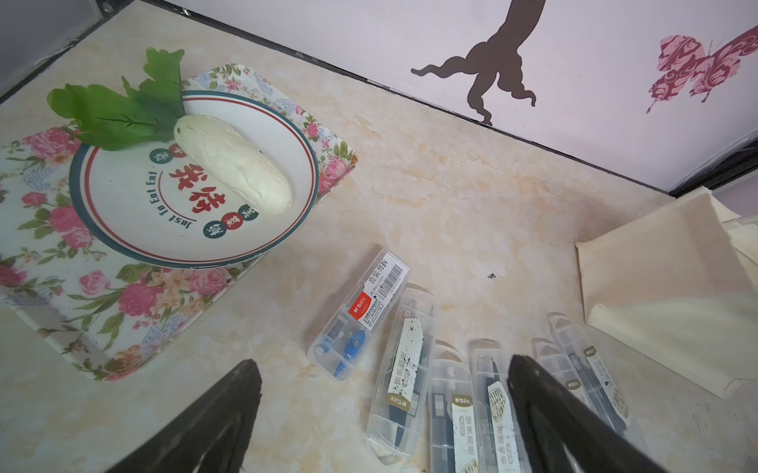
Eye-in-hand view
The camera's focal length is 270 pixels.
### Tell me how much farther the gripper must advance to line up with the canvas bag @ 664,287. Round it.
About 7 inches.

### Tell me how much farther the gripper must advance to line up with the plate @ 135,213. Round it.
About 6 inches.

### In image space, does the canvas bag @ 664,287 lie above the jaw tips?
Yep.

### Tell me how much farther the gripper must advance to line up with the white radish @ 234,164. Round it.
About 7 inches.

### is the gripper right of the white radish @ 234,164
Yep.

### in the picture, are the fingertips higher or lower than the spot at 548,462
In the picture, the fingertips appear higher than the spot at 548,462.

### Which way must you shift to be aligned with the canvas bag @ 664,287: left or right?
Confirmed: right.

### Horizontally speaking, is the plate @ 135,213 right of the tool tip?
Nope.

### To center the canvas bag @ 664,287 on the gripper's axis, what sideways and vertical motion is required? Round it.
The sideways and vertical offset from the gripper's axis to the canvas bag @ 664,287 is 13 inches to the right and 4 inches down.

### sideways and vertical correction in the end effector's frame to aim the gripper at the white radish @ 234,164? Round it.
Go 5 inches to the left and 1 inch up.

